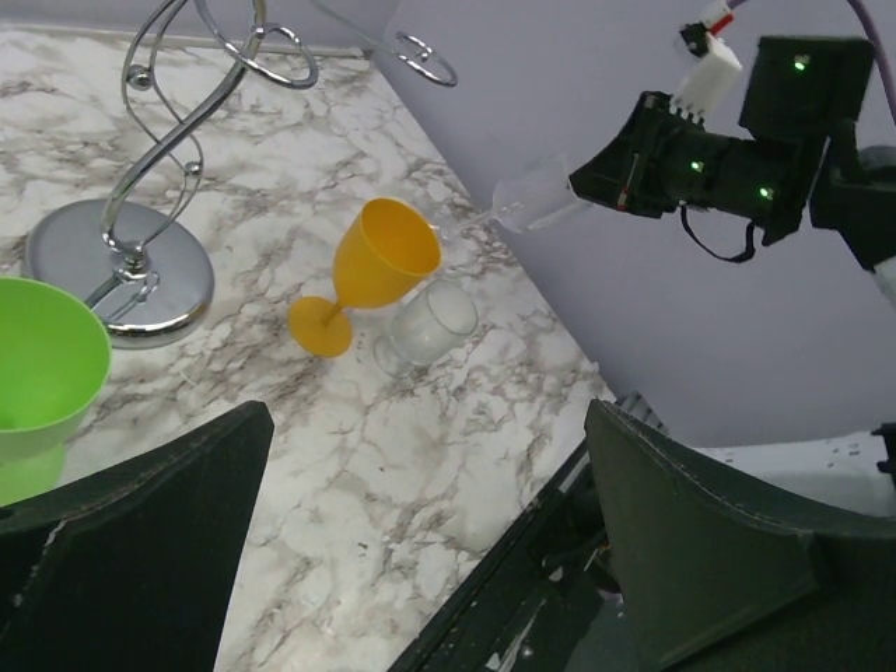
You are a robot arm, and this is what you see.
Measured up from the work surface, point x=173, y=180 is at 0.0 centimetres.
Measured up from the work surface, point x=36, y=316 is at 14.2 centimetres.
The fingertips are 35.4 centimetres off the work surface.
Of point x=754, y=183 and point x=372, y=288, point x=372, y=288 is lower.
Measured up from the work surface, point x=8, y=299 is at 15.3 centimetres.
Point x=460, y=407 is 0.0 centimetres above the work surface.
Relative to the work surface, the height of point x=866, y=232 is 42.5 centimetres.
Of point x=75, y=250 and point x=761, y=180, point x=75, y=250 is lower.
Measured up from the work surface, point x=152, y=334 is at 1.6 centimetres.
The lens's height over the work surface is 46.4 centimetres.
